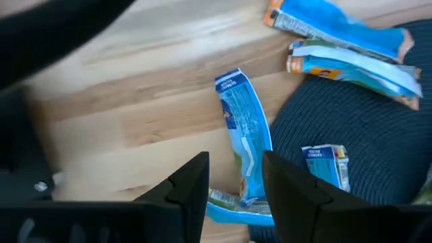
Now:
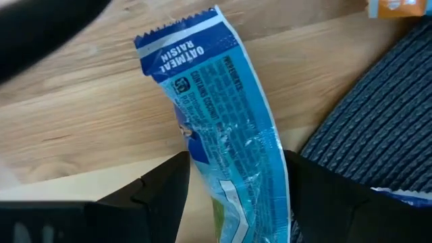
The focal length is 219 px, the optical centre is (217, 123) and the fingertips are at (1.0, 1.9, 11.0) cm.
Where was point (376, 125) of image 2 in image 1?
[301, 116]
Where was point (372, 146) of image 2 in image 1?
[302, 126]
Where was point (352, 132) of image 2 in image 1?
[292, 119]
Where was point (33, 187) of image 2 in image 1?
[132, 150]
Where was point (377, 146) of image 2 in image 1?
[304, 126]
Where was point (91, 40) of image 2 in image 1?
[180, 77]
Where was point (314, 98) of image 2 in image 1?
[274, 104]
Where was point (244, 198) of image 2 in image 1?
[252, 146]
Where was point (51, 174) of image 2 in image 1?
[144, 142]
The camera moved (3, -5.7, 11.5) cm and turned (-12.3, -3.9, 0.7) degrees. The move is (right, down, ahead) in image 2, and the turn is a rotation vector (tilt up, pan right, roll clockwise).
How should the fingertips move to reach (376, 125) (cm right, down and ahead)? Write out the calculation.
In image 1: (301, 116)
Lens distortion: small
With the camera's turn undone = (301, 116) rotated by (12.3, 3.9, -0.7) degrees = (321, 66)
Shift in y = 66 - 125 = -59 px
Pixels from centre = 66 - 123 = -57 px
Depth = (focal length * move down - pixels from centre * move ahead) / shift = (219 * (-5.7) - (-57) * 11.5) / (-59) = (-1248.3 - (-655.5)) / (-59) = -592.8 / (-59) = 10.0 cm
Right of the camera = (x - centre x) * depth / focal length = (376 - 217) * 10.0 / 219 = 7.3 cm
Down from the camera = (y - centre y) * depth / focal length = (125 - 123) * 10.0 / 219 = 0.1 cm
Offset = (right, down, depth) - fingertips = (7.3, 0.1, 10.0) - (1.0, 1.9, 11.0) = (6.3, -1.8, -1.0) cm
Between the fingers? no
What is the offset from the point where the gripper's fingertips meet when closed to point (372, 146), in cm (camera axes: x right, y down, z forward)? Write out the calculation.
In image 1: (302, 126)
Lens distortion: small
With the camera's turn undone = (302, 126) rotated by (12.3, 3.9, -0.7) degrees = (321, 77)
Shift in y = 77 - 146 = -69 px
Pixels from centre = 77 - 123 = -46 px
Depth = (focal length * move down - pixels from centre * move ahead) / shift = (219 * (-5.7) - (-46) * 11.5) / (-69) = (-1248.3 - (-529)) / (-69) = -719.3 / (-69) = 10.4 cm
Right of the camera = (x - centre x) * depth / focal length = (372 - 217) * 10.4 / 219 = 7.4 cm
Down from the camera = (y - centre y) * depth / focal length = (146 - 123) * 10.4 / 219 = 1.1 cm
Offset = (right, down, depth) - fingertips = (7.4, 1.1, 10.4) - (1.0, 1.9, 11.0) = (6.4, -0.8, -0.6) cm
Between the fingers? no
